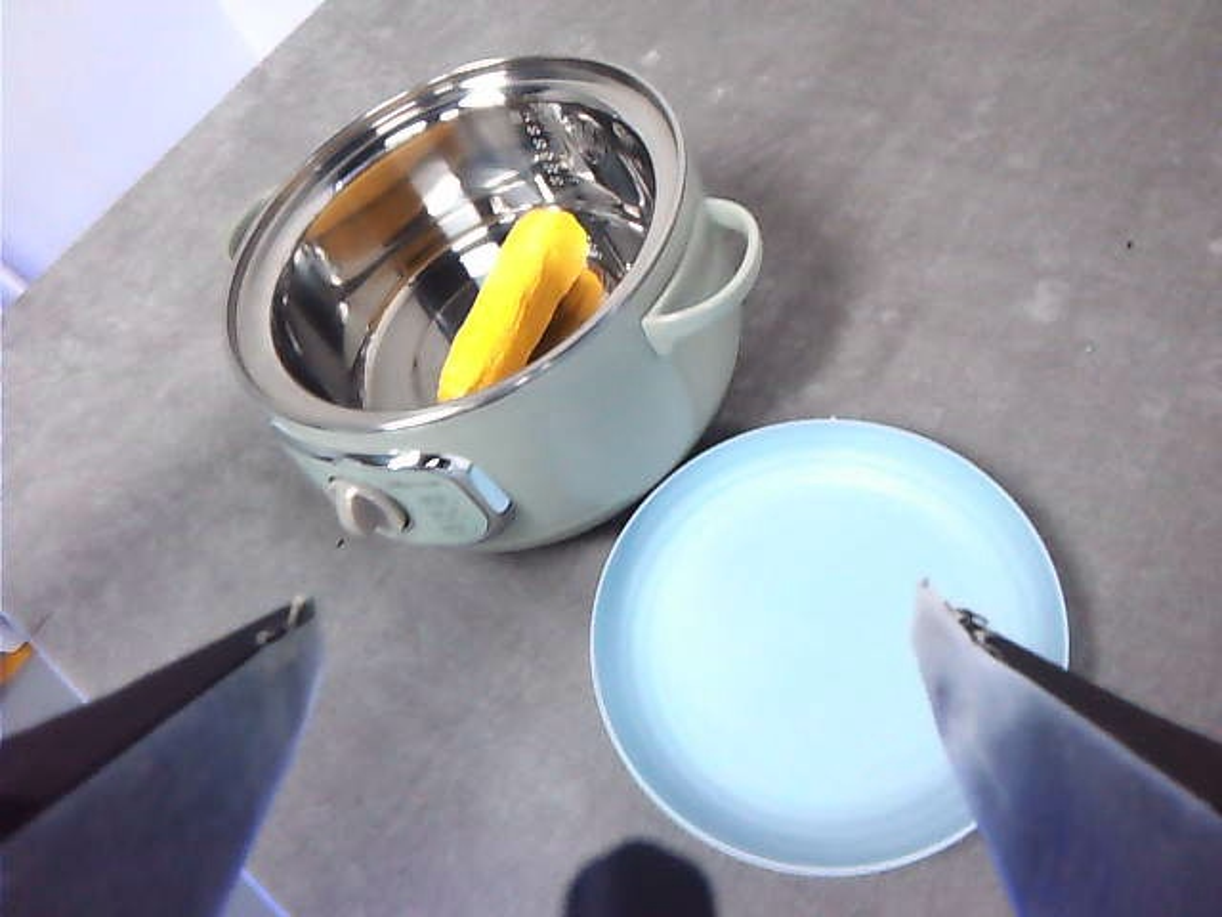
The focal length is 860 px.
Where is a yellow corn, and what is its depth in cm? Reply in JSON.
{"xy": [545, 249], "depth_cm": 45.5}
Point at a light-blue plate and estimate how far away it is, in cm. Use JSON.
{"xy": [760, 692], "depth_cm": 37.6}
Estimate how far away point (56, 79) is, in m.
1.228
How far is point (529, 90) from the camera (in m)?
0.443
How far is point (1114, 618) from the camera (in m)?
0.353
